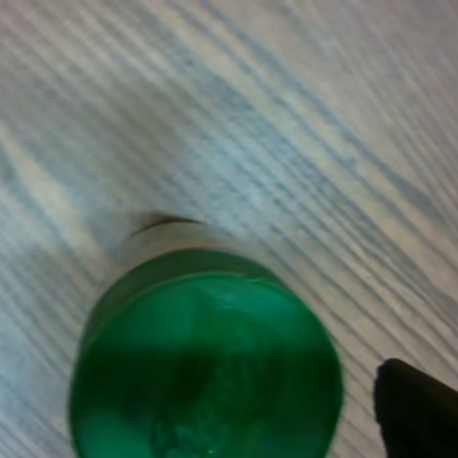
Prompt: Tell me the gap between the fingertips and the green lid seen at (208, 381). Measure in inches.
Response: 0.3 in

